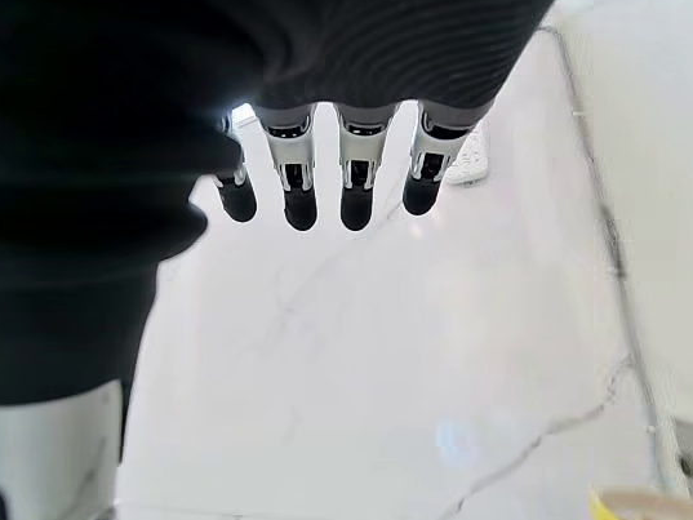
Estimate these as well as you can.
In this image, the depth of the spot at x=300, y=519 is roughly 28.2 in.
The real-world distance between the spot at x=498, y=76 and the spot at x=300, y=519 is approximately 32.2 in.
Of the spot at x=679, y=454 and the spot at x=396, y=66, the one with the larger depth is the spot at x=679, y=454.
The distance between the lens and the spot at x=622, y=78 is 25.5 in.
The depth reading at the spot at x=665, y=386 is 21.2 in.
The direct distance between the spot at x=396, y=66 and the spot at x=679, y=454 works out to 22.7 in.
